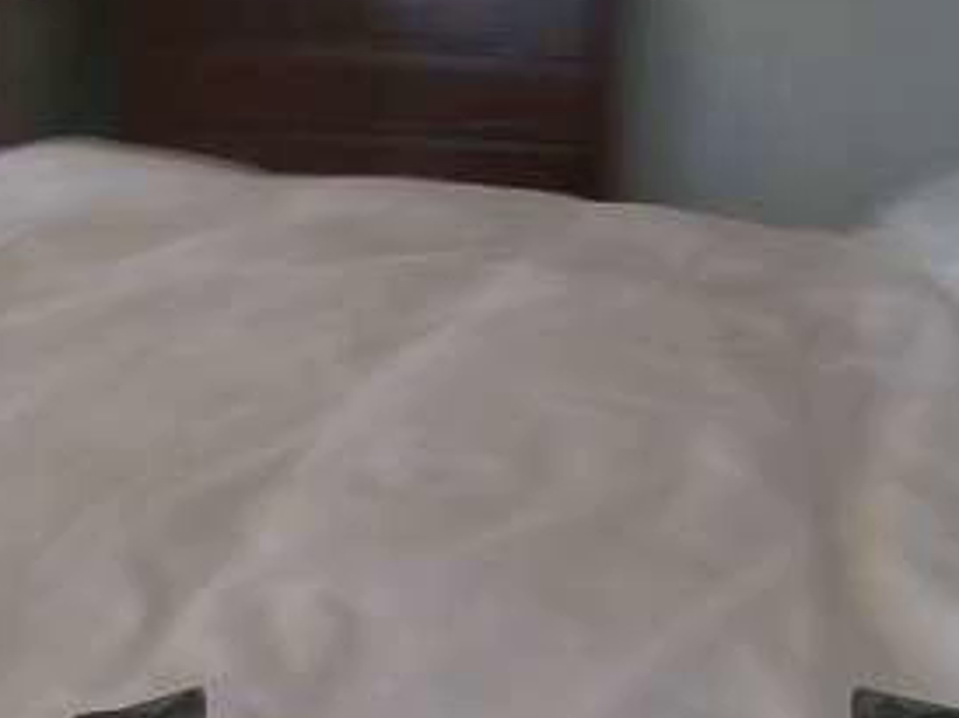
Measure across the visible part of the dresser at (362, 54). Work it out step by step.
True size ≈ 114.1 cm
Endpoints: (114, 36), (613, 73)
Size in pixels = √((613 − 114)² + (73 − 36)²) = 500 px
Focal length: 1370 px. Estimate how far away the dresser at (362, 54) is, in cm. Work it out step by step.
Distance = focal length × true size / size in pixels = 1370 × 114.1 / 500 = 312.6 cm
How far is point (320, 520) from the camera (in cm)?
63.0
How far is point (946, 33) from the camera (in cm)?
321.4
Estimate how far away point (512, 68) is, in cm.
296.4
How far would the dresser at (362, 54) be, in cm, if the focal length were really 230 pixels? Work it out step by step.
Distance = focal length × true size / size in pixels = 230 × 114.1 / 500 = 52.5 cm
